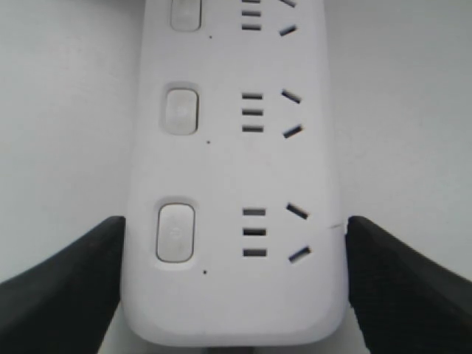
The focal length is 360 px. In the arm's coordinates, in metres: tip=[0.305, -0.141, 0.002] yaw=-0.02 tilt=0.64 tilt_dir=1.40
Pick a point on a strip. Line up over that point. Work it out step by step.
Strip: at (236, 169)
Where the gripper would land: (239, 257)
Gap right in the picture ≈ -0.003 m
Gap up in the picture ≈ 0.028 m
Picture right, in the arm's axes = (cos(yaw), sin(yaw)) = (cos(-0.02), sin(-0.02)) = (1.000, -0.020)
Picture up, in the arm's axes = (-sin(yaw), cos(yaw)) = (0.020, 1.000)
Move = gap right · picture right + gap up · picture up = -0.003 · (1.000, -0.020) + 0.028 · (0.020, 1.000) = (-0.002, 0.028) m
New position = tip + move = (0.305, -0.141) + (-0.002, 0.028) = (0.303, -0.113) m
Distance to move = √((-0.002)² + 0.028²) = 0.028 m
Already lined up (within 0.02 m)? 0.028 ≥ 0.02, so no
